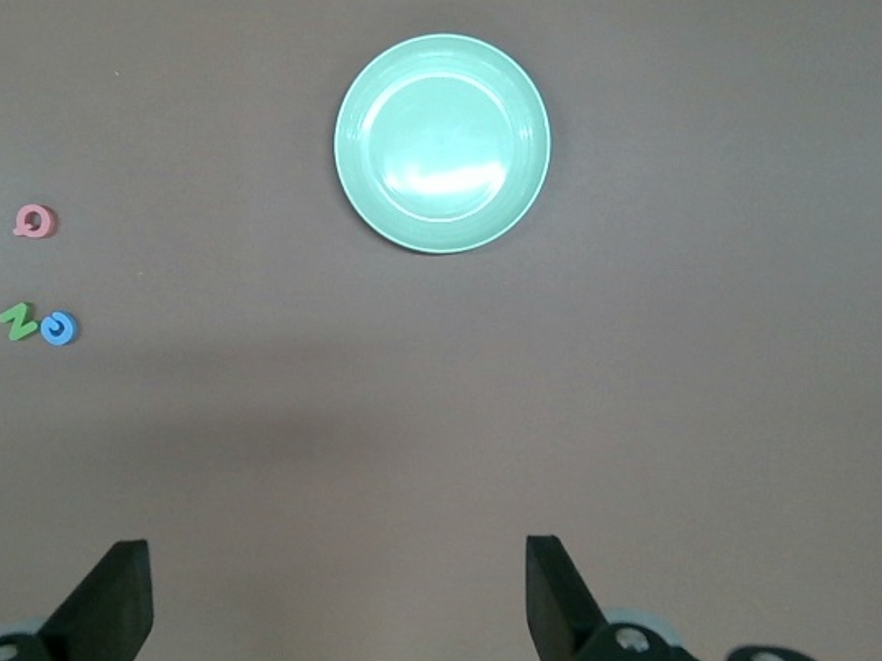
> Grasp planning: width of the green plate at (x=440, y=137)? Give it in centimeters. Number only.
19.7
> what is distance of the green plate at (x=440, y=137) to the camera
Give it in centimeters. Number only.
59.8
